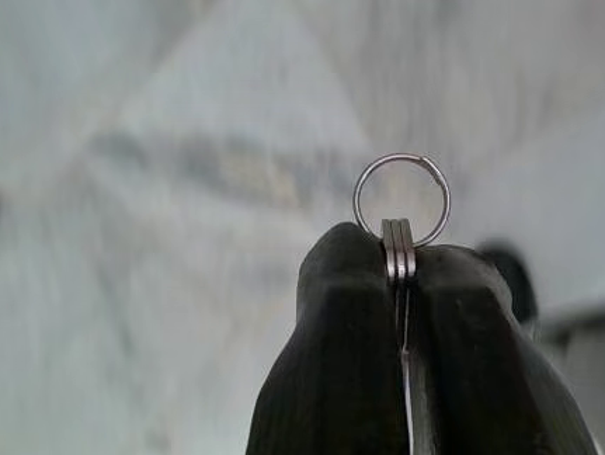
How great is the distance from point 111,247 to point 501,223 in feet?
1.611

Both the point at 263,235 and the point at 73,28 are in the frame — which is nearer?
the point at 263,235

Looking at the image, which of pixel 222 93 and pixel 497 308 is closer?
pixel 497 308

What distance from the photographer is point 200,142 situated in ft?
2.414

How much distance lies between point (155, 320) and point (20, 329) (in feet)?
0.652

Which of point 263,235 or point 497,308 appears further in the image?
point 263,235

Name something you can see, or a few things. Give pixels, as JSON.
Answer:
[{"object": "silver key ring", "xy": [403, 198]}]

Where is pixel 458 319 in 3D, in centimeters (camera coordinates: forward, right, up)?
(6.7, 1.9, -1.1)

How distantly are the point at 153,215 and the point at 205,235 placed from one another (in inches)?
2.98

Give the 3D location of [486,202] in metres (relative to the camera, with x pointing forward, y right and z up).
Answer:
(0.640, 0.211, 0.028)

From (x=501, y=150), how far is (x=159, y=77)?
443 mm

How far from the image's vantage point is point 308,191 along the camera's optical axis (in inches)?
27.40

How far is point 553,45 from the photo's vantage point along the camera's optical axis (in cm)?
63.3

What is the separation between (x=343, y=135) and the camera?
68.8cm

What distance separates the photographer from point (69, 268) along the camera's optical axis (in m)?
0.777

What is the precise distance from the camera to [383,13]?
2.243ft

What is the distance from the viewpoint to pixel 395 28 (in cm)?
67.9

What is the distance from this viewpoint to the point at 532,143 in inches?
24.88
